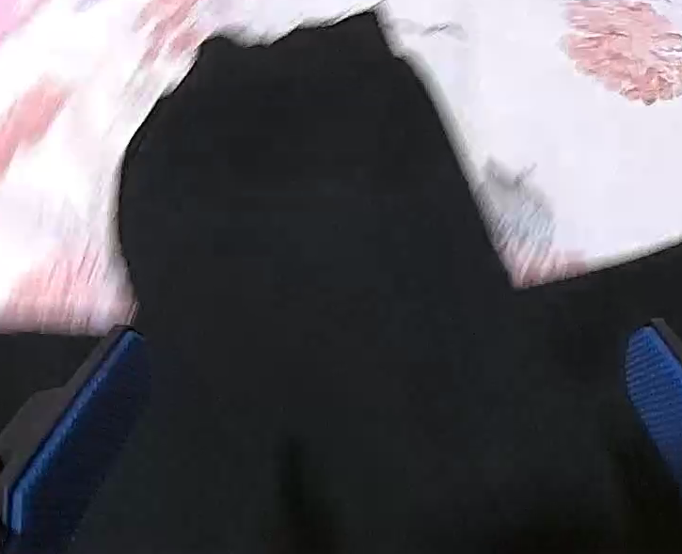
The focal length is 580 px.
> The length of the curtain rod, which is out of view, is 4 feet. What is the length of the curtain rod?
The curtain rod is 4 feet long.
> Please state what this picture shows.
The picture shows a piece of black fabric, possibly a garment, lying on a white cloth with a pink floral pattern, with the blue-padded fingers of a gripper at the lower edges.
> Estimate the distance between the camera and the surface at 34,522. In cm, please.
7.4 cm
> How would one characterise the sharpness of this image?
Somewhat blurry, with limited detail.
> Which of the floral sheet near 629,96 or the surface at 433,522 is the shorter distance from the camera?
the surface at 433,522
> Where along the depth axis is the surface at 198,55, counting from the camera, in cm?
35.1 cm
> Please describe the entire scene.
A large piece of plain black fabric occupies most of the view, with a section extending towards the top of the picture. Beneath it lies a light-coloured cloth printed with pink flowers and some greyish details. Two dark gripper fingers with ridged blue pads are visible at the lower left and lower right.
